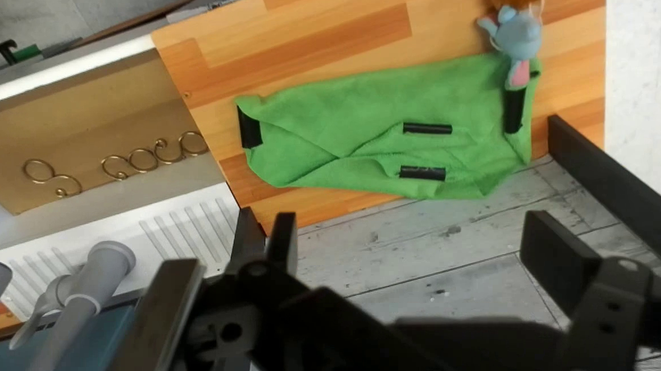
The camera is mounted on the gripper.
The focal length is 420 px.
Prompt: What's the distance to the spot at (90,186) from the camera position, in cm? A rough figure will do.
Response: 56 centimetres

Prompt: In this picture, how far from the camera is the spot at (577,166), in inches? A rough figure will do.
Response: 14 inches

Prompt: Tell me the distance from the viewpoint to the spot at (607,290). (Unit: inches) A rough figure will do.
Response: 4 inches

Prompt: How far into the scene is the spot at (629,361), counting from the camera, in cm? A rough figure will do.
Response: 7 centimetres

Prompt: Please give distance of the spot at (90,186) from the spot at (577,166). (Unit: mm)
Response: 573 millimetres

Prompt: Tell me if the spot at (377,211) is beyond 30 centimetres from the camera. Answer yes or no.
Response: Yes

